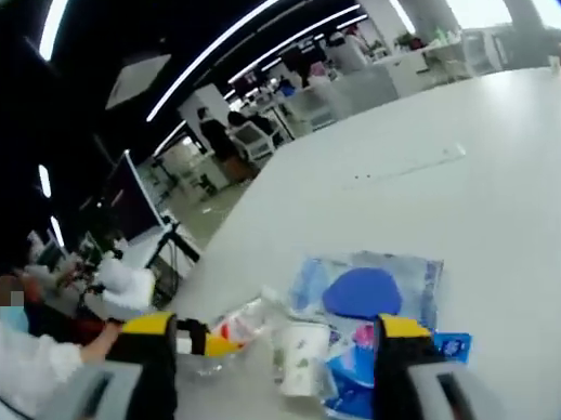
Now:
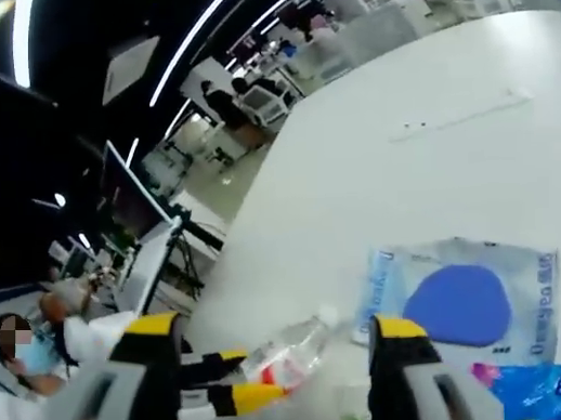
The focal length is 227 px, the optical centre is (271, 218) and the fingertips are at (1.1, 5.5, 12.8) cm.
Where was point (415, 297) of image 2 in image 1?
[332, 287]
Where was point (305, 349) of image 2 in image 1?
[253, 314]
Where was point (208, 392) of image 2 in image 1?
[190, 332]
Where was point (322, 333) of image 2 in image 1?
[265, 307]
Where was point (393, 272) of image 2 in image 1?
[319, 271]
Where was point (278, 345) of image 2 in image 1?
[233, 311]
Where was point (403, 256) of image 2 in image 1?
[327, 261]
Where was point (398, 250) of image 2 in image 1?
[324, 258]
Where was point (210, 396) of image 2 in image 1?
[191, 335]
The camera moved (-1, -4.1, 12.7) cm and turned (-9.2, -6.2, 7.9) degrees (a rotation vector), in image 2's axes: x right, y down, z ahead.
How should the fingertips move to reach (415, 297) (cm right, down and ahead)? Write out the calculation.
In image 1: (332, 287)
Lens distortion: too large to triangulate
Depth by eye: about 17.5 cm
Right of the camera: about 13.7 cm
Down from the camera: about 7.5 cm
Offset = (right, down, depth) - fingertips = (13.7, 7.5, 17.5) - (1.1, 5.5, 12.8) = (12.6, 2.0, 4.7) cm
Is that point where the fingertips would close? no
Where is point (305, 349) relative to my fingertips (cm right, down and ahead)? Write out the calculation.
In image 1: (253, 314)
Lens distortion: too large to triangulate
Depth by eye: about 19.2 cm
Right of the camera: about 3.4 cm
Down from the camera: about 12.7 cm
Offset = (right, down, depth) - fingertips = (3.4, 12.7, 19.2) - (1.1, 5.5, 12.8) = (2.3, 7.2, 6.4) cm
Is that point where the fingertips would close? no
